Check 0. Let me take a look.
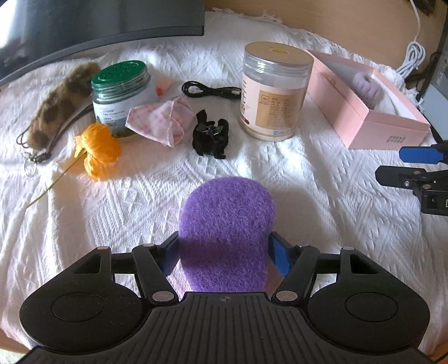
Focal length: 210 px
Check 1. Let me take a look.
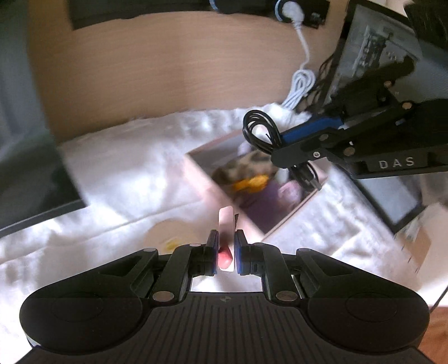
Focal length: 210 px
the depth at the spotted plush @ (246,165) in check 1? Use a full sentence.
Relative to the camera, the spotted plush @ (246,165) in check 1 sits at a depth of 0.335 m.
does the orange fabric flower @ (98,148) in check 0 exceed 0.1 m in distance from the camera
yes
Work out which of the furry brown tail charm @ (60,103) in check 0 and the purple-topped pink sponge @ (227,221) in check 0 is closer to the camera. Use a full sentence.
Measured from the camera, the closer of the furry brown tail charm @ (60,103) in check 0 and the purple-topped pink sponge @ (227,221) in check 0 is the purple-topped pink sponge.
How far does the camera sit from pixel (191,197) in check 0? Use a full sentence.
Pixel (191,197) in check 0 lies at roughly 0.142 m from the camera.
